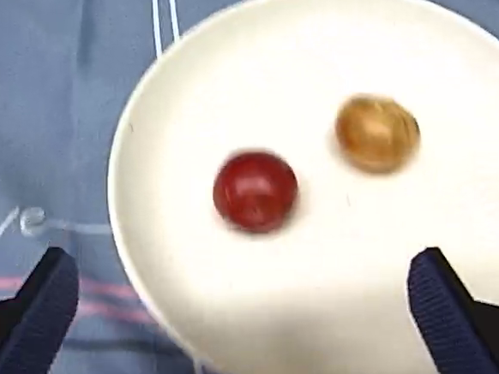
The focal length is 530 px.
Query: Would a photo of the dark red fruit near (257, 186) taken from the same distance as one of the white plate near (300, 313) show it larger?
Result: no
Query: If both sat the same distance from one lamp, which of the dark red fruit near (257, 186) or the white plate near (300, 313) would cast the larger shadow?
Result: the white plate
